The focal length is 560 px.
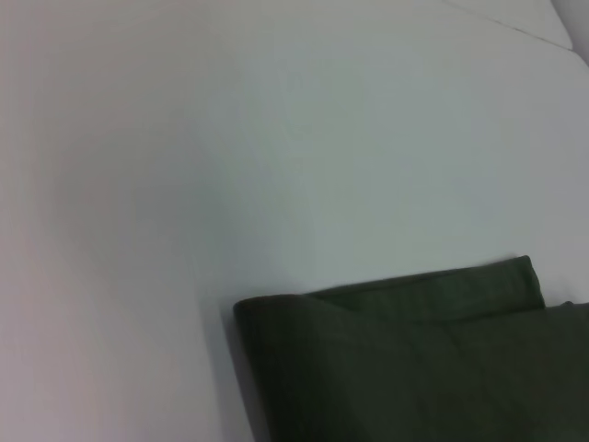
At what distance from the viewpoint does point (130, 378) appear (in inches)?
6.87

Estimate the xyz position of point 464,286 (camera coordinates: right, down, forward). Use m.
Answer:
(0.097, 0.035, 0.311)

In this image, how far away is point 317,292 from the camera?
0.790 feet

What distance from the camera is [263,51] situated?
0.956ft

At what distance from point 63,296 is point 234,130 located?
0.11 meters

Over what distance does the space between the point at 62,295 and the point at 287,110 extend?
152 millimetres

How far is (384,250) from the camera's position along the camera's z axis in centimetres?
28.3

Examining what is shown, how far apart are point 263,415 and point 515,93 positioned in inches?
16.06

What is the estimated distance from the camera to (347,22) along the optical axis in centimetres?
36.1

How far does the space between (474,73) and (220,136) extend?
29.3cm

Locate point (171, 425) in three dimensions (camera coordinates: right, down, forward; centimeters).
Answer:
(-3.6, 6.3, 17.7)

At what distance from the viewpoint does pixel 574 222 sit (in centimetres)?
45.5

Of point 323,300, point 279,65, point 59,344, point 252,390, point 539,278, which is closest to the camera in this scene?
point 59,344

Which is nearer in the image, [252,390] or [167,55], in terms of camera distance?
[252,390]

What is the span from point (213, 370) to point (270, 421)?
1.26 inches

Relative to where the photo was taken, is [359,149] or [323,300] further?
[359,149]

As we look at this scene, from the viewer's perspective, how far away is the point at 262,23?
301mm

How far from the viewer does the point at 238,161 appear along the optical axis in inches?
9.66

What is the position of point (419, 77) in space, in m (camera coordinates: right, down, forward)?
(0.091, -0.102, 0.392)

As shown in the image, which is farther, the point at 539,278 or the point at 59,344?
the point at 539,278

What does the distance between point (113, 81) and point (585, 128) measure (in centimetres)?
52.4

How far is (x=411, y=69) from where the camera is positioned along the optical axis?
0.39 m

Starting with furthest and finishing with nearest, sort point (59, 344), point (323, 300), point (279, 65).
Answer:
point (279, 65) → point (323, 300) → point (59, 344)
